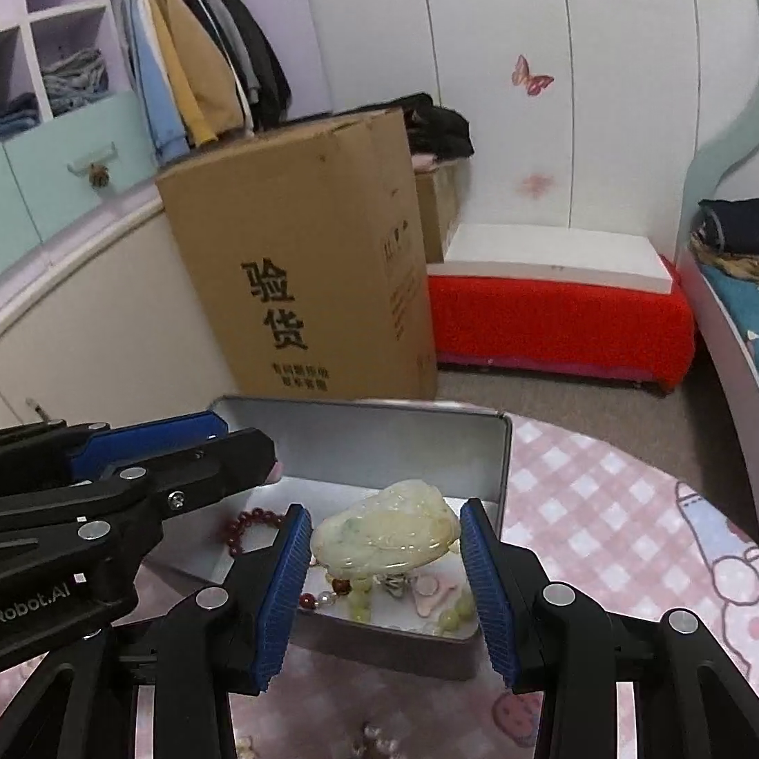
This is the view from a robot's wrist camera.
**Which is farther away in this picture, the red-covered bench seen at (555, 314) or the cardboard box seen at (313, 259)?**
The red-covered bench

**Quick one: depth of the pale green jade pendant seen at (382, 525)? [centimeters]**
11.7cm

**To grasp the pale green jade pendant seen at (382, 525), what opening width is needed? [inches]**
1.0in

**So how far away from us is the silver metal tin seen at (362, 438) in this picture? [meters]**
0.199m

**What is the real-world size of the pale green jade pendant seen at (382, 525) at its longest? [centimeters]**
4.0cm

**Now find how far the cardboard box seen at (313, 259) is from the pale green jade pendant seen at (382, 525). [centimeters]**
70.5cm

